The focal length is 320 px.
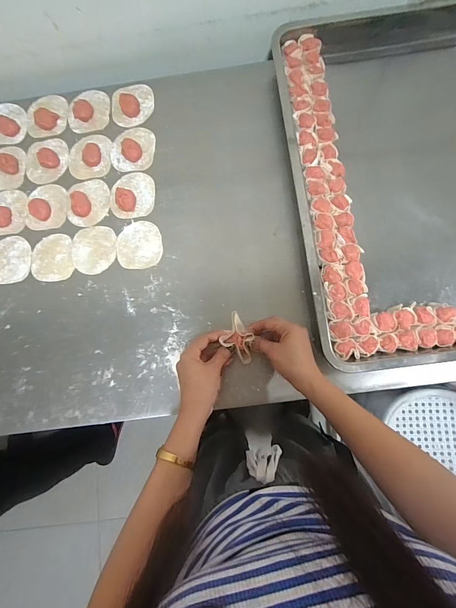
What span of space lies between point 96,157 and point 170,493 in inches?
21.75

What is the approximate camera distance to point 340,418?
382mm

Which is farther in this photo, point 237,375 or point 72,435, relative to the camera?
point 72,435

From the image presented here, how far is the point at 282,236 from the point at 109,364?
0.356 meters

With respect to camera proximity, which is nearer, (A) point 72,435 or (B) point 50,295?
(B) point 50,295

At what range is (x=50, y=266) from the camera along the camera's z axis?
1.813 feet

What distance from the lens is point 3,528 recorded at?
124.0 centimetres

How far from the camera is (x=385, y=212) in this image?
1.884 ft

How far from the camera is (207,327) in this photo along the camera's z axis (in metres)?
0.518

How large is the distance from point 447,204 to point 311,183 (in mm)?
259

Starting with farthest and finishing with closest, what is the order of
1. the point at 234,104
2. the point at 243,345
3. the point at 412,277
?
1. the point at 234,104
2. the point at 412,277
3. the point at 243,345

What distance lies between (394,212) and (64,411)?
655mm

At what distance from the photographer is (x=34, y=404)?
0.512 meters

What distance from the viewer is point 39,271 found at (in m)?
0.553

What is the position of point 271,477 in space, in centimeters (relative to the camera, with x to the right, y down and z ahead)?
(5.1, 20.3, 37.6)

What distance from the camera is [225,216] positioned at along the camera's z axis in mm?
545

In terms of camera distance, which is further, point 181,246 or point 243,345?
point 181,246

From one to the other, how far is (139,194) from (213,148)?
0.153m

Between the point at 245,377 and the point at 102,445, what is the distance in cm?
90.7

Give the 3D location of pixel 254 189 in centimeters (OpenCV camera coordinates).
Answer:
(4.6, -19.7, 55.3)

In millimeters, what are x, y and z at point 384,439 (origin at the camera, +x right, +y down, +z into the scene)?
(173, 150, 355)

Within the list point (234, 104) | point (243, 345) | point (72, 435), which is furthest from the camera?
point (72, 435)

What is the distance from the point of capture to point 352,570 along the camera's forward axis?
0.610ft
